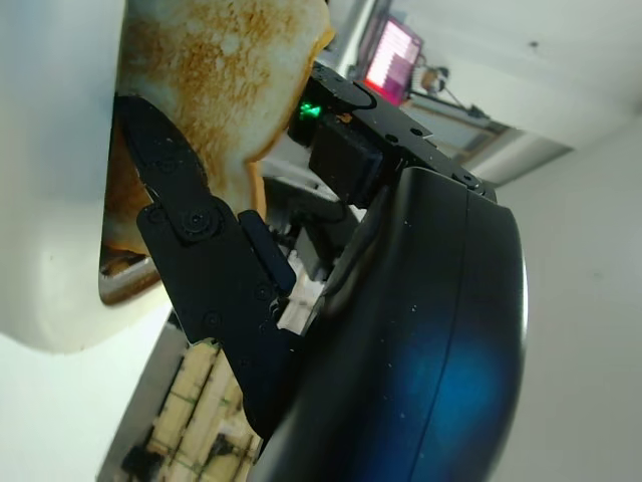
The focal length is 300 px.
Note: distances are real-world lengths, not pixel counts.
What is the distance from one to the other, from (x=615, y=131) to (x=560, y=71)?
84.9 cm

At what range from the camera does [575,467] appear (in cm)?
170.4

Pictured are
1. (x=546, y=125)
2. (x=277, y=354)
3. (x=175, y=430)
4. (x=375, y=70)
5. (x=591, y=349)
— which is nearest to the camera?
(x=277, y=354)

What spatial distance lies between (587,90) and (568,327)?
6.018 feet

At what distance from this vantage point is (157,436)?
11.542 feet

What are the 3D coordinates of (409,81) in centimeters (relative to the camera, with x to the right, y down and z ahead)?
(50.7, -78.1, 152.6)

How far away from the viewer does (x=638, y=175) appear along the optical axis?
2.161 meters

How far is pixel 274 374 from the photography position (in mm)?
67

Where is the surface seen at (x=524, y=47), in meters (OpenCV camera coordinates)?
(1.582, -1.387, 2.186)

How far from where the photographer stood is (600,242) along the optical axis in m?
2.239

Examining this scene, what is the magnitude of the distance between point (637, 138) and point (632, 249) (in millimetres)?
995

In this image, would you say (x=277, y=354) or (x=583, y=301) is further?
(x=583, y=301)

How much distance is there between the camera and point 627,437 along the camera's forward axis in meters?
1.542

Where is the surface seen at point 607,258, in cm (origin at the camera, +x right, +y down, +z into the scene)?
(215.8, 16.5, 213.9)

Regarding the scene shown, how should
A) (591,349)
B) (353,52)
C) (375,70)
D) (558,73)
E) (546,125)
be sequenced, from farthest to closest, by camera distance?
(546,125), (558,73), (591,349), (375,70), (353,52)

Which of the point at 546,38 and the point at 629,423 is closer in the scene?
the point at 629,423

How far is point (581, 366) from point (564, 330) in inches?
11.33

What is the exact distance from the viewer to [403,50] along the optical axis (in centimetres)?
146.1

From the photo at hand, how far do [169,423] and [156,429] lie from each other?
0.171 metres

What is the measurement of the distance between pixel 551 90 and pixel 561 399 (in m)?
2.331

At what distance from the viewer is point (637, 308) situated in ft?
5.929

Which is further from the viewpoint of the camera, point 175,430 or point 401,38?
point 175,430

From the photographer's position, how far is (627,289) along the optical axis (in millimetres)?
1911
